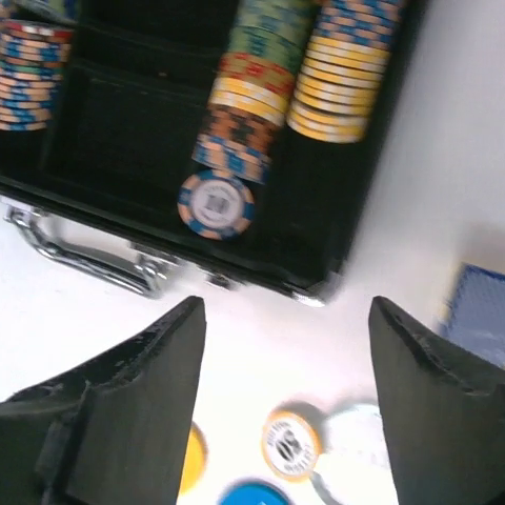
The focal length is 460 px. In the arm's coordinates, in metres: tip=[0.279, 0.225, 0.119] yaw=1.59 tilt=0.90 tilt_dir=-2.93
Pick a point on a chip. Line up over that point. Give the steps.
Chip: pixel (215, 205)
Where the gripper would land: (325, 285)
Gap right in the picture ≈ -0.062 m
Gap up in the picture ≈ 0.042 m
Picture right, in the arm's axes = (cos(yaw), sin(yaw)) = (cos(1.59), sin(1.59)) = (-0.019, 1.000)
Picture up, in the arm's axes = (-sin(yaw), cos(yaw)) = (-1.000, -0.019)
Move = gap right * picture right + gap up * picture up = -0.062 * (-0.019, 1.000) + 0.042 * (-1.000, -0.019) = (-0.041, -0.063) m
New position = tip + move = (0.279, 0.225) + (-0.041, -0.063) = (0.238, 0.162) m
Length of the move = sqrt((-0.041)^2 + (-0.063)^2) = 0.075 m
Already lined up (within 0.02 m)? 0.075 >= 0.02, so no
